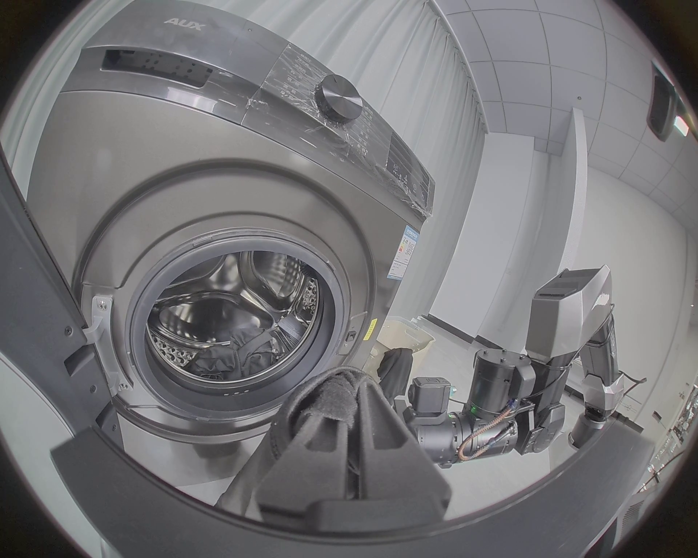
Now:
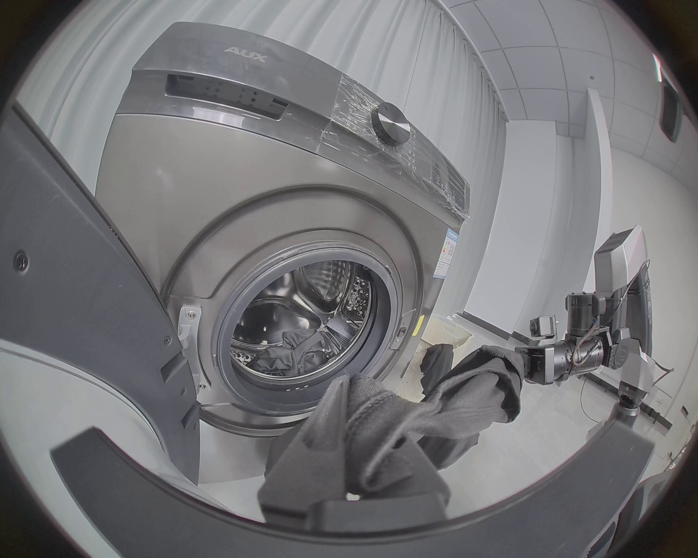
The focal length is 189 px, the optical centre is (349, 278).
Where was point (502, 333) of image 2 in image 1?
[466, 336]
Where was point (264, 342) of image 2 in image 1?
[211, 341]
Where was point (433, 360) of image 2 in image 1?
[390, 365]
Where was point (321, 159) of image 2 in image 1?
[247, 131]
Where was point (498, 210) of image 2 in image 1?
[469, 217]
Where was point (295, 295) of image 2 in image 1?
[243, 291]
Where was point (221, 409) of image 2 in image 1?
[149, 411]
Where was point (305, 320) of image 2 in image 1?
[256, 318]
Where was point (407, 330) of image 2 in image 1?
[358, 334]
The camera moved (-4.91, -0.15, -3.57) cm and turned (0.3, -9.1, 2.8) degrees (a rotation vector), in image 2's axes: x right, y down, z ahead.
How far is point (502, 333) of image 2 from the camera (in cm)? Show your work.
Same point in image 1: (466, 336)
Lens distortion: too large to triangulate
Depth ≈ 192.4 cm
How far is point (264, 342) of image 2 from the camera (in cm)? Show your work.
Same point in image 1: (211, 341)
Lens distortion: too large to triangulate
Depth ≈ 56.5 cm
